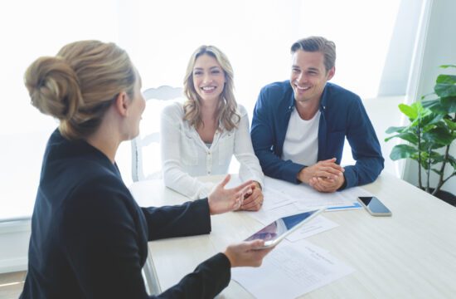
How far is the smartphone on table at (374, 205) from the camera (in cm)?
130.7
